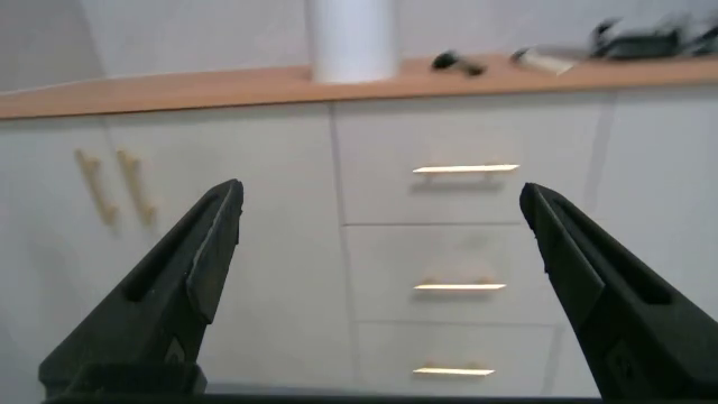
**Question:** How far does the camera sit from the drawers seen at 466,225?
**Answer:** approx. 65.7 cm

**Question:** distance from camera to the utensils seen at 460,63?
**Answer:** approx. 62.3 cm

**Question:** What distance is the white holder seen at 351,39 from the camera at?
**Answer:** approx. 53.5 cm

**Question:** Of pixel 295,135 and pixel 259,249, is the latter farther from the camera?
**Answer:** yes

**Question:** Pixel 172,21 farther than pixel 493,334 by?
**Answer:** approx. 31.0 cm

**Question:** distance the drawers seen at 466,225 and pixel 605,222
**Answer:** approx. 24.0 cm

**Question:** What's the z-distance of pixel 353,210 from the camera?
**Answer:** approx. 65.9 cm

